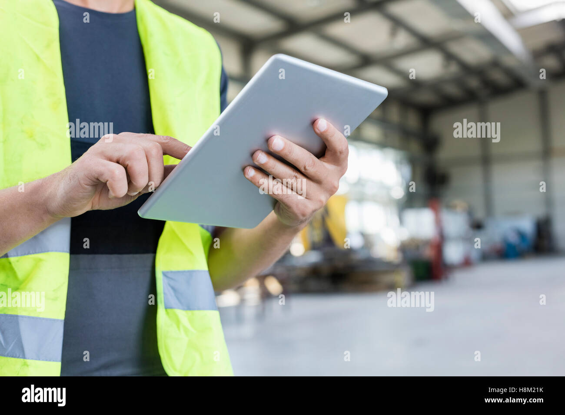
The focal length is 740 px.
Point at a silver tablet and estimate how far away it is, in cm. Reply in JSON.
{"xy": [250, 132], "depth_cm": 77.4}
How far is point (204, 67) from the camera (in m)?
0.990
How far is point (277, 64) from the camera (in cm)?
71.2
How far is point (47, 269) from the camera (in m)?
0.815
